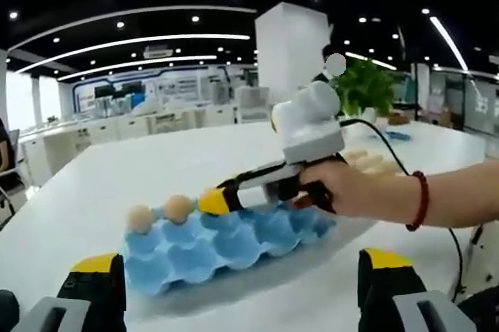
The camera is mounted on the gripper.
After spinning the image a full circle, would the blue egg tray at (174,253) lie left or right of centre? left
After turning this image 90 degrees to the left, is the blue egg tray at (174,253) in the bottom or top half? bottom
